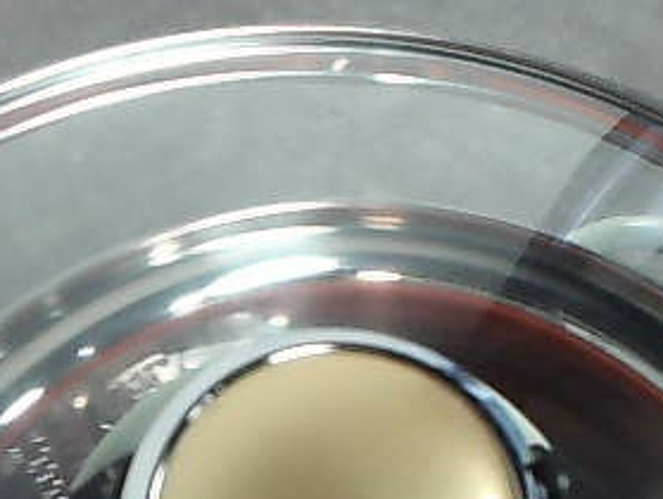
Estimate how far from the lens the point at (464,29) is. Answer in cm.
Approx. 55.4 centimetres

The point at (257,70) closer than the point at (184,20)? Write 1 for yes and 0 for no.
1

How much deeper does the point at (640,398) sit in the image than the point at (139,476)? Answer in cm.
Approx. 7.4 centimetres

How far back from the lens is the point at (158,376)? Answer in cm.
Approx. 19.1 centimetres

Determine whether the point at (286,338) is located at a distance greater than 5 centimetres from the camera. Write 1 for yes and 0 for no.
1

